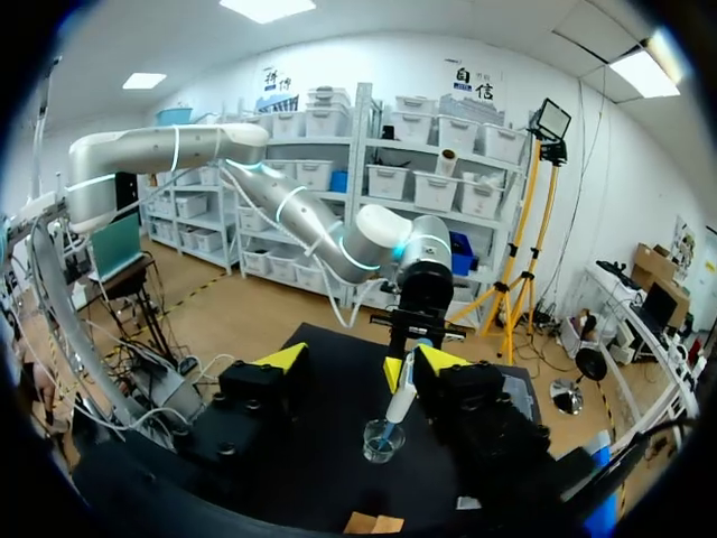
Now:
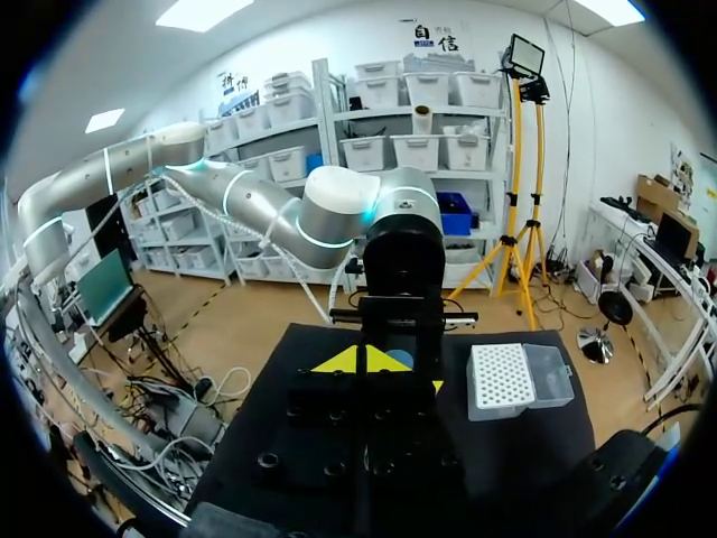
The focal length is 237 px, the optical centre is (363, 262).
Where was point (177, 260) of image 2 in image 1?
[183, 238]
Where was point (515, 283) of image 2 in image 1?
[501, 327]
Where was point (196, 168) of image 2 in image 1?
[254, 170]
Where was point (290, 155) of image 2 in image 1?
[318, 167]
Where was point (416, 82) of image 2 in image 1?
[448, 125]
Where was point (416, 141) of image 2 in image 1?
[436, 181]
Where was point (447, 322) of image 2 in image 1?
[446, 335]
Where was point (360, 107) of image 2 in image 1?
[392, 136]
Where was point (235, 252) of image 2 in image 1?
[243, 245]
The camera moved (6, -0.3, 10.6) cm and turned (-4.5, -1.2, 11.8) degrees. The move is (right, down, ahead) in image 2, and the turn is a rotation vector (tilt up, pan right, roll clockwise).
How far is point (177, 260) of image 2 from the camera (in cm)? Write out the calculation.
Same point in image 1: (183, 238)
Lens distortion: too large to triangulate
Depth ~ 247.7 cm
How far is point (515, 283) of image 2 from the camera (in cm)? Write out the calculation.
Same point in image 1: (501, 327)
Lens distortion: too large to triangulate
Depth ~ 176.3 cm
